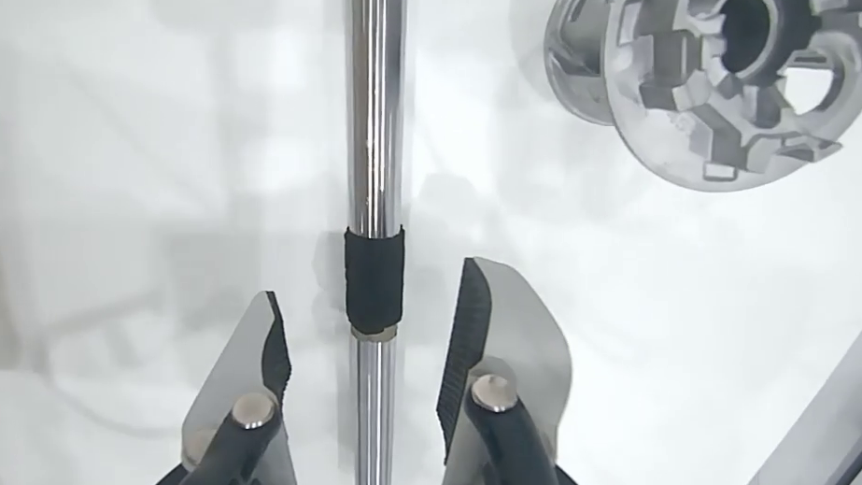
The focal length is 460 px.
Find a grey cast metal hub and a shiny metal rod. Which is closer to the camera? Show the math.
Grey cast metal hub: at (736, 15), depth ≈ 7.6 cm
Shiny metal rod: at (382, 64), depth ≈ 11.3 cm
Depths: 7.6 < 11.3
Closer to the camera: grey cast metal hub
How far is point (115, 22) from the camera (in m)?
0.119
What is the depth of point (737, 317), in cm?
16.2
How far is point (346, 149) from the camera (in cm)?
13.5
